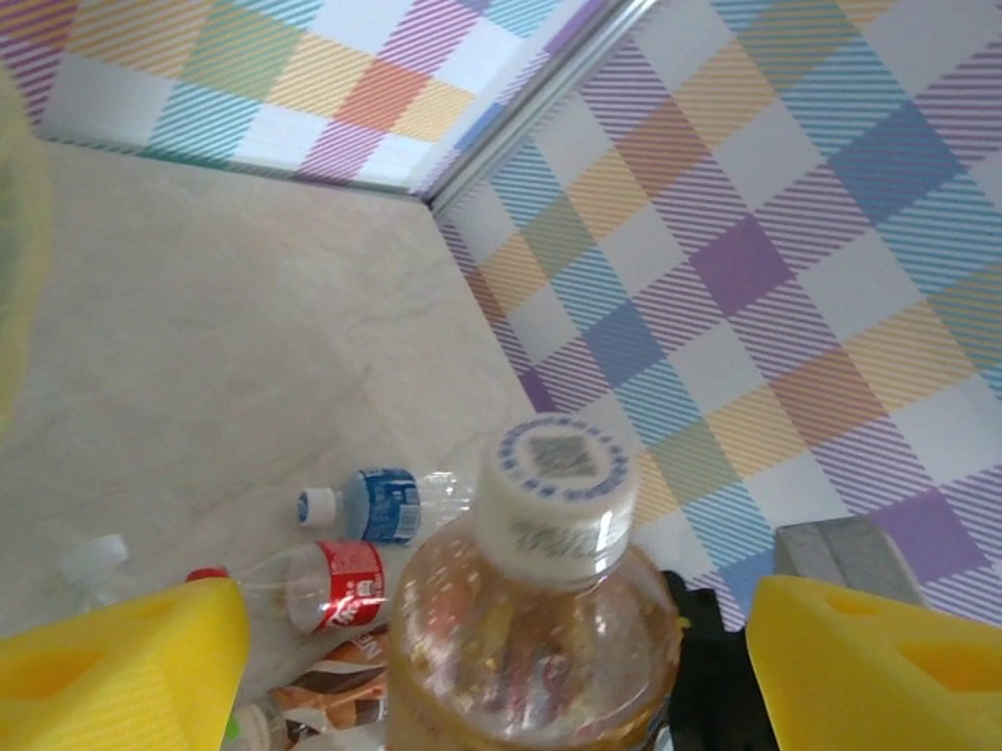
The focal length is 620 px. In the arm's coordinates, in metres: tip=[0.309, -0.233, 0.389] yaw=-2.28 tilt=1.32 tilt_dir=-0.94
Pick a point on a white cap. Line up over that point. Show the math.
White cap: at (556, 498)
Going straight down, the gripper lands: below the picture
Offset right in the picture ≈ 0.009 m
Offset up in the picture ≈ 0.021 m
Picture right, in the arm's axes = (cos(yaw), sin(yaw)) = (cos(-2.28), sin(-2.28)) = (-0.651, -0.759)
Picture up, in the arm's axes = (-sin(yaw), cos(yaw)) = (0.759, -0.651)
Move = offset right × picture right + offset up × picture up = 0.009 × (-0.651, -0.759) + 0.021 × (0.759, -0.651) = (0.010, -0.021) m
Goal = tip + move = (0.309, -0.233) + (0.010, -0.021) = (0.319, -0.254) m
Distance to move = √(0.010² + (-0.021)²) = 0.023 m
Lined up before moving (within 0.02 m)? 0.023 ≥ 0.02, so no
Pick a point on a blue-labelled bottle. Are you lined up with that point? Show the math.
Blue-labelled bottle: at (376, 504)
Going straight down, the gripper lands: below the picture
Offset right in the picture ≈ 0.149 m
Offset up in the picture ≈ 0.230 m
Picture right, in the arm's axes = (cos(yaw), sin(yaw)) = (cos(-2.28), sin(-2.28)) = (-0.651, -0.759)
Picture up, in the arm's axes = (-sin(yaw), cos(yaw)) = (0.759, -0.651)
Move = offset right × picture right + offset up × picture up = 0.149 × (-0.651, -0.759) + 0.230 × (0.759, -0.651) = (0.078, -0.263) m
Goal = tip + move = (0.309, -0.233) + (0.078, -0.263) = (0.387, -0.496) m
Distance to move = √(0.078² + (-0.263)²) = 0.274 m
Lined up (within 0.02 m)? 0.274 ≥ 0.02, so no
